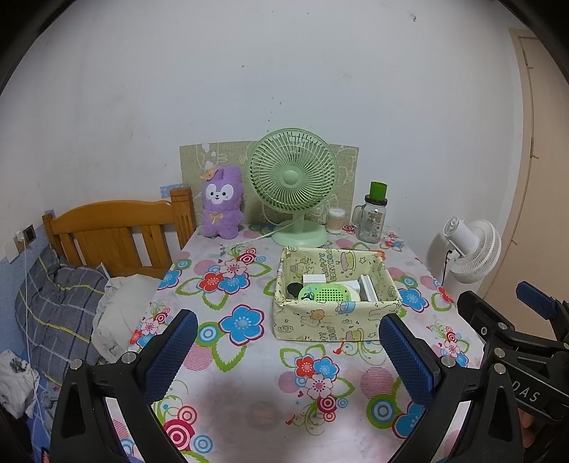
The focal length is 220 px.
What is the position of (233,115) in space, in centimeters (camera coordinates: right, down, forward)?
(-16.4, -41.3, 57.2)

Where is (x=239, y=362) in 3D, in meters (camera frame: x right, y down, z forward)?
(-0.074, 0.178, 0.305)

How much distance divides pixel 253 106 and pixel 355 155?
0.367 m

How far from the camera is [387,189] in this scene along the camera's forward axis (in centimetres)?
72.5

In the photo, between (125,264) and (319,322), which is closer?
(319,322)

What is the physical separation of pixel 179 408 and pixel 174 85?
0.824 m

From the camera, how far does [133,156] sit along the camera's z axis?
58.7 cm

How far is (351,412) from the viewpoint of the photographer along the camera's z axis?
23.0 centimetres

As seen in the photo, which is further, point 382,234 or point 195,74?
point 382,234

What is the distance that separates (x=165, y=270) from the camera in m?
0.792

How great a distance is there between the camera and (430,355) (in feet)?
0.221

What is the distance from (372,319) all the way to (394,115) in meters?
0.679

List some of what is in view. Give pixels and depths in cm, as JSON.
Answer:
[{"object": "pale-yellow cartoon-print fabric box", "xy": [334, 320], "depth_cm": 30.8}, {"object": "pale yellow cartoon-printed fabric box", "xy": [336, 295], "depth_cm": 36.1}]

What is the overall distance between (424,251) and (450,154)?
457mm

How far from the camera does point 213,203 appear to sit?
615 mm

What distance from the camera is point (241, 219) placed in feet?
2.154

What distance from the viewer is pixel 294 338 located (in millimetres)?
339

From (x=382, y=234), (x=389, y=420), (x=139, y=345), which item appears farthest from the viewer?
(x=382, y=234)
